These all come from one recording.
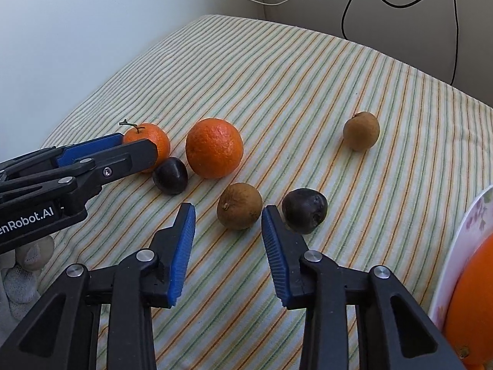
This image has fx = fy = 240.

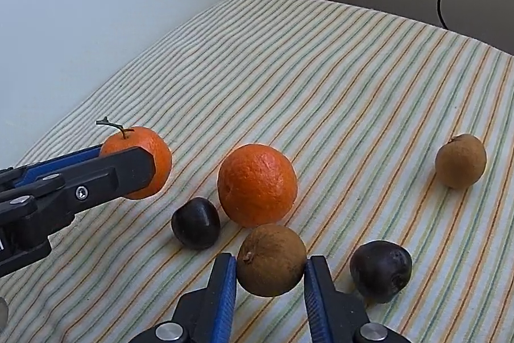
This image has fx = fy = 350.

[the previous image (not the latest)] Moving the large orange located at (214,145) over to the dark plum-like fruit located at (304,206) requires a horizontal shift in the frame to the right.
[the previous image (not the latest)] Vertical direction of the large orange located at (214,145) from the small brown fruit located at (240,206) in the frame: up
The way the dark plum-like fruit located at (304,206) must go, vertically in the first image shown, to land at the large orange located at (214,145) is up.
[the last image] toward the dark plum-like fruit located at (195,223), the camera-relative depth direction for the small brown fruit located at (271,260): farther
